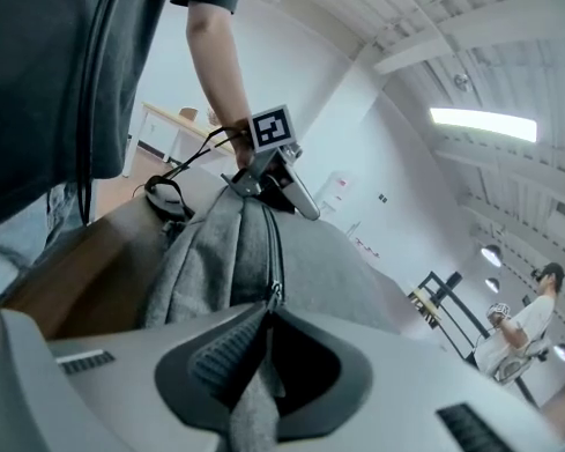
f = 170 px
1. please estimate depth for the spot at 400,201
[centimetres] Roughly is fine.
Looks like 312 centimetres.
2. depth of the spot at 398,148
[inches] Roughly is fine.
Approximately 104 inches.
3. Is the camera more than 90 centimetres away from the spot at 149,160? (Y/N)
Y
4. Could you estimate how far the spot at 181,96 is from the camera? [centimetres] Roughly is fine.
Depth: 199 centimetres.
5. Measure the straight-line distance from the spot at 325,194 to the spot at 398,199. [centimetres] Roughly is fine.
Just about 165 centimetres.
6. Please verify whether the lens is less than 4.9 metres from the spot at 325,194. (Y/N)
Y
